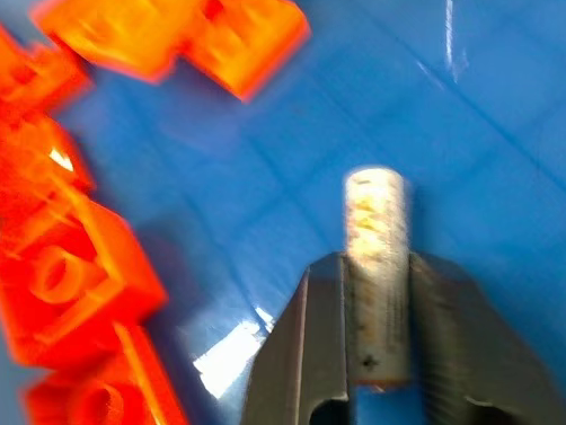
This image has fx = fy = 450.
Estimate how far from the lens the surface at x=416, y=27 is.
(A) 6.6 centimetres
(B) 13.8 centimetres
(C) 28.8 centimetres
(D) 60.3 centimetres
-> B
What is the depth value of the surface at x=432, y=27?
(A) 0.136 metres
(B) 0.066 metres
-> A
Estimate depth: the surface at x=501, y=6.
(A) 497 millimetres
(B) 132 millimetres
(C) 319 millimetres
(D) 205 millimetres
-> B
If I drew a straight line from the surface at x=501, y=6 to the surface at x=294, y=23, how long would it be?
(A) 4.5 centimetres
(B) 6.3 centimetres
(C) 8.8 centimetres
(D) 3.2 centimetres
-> B
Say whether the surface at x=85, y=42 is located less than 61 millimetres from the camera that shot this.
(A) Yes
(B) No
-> B
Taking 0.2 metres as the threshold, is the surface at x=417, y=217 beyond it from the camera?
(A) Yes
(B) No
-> B
